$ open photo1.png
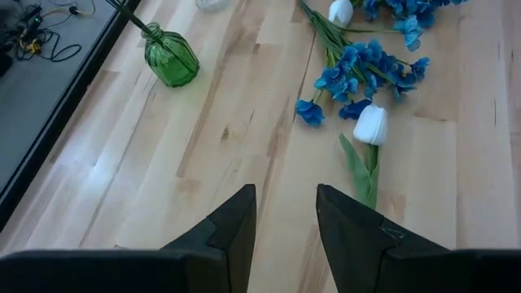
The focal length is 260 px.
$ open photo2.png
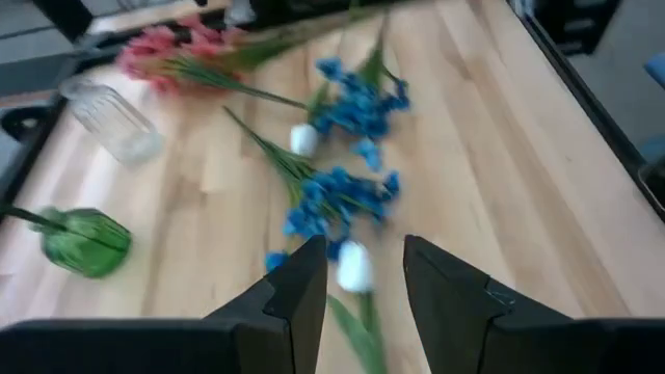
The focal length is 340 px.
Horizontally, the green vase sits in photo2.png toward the left.
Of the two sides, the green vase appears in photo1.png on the left.
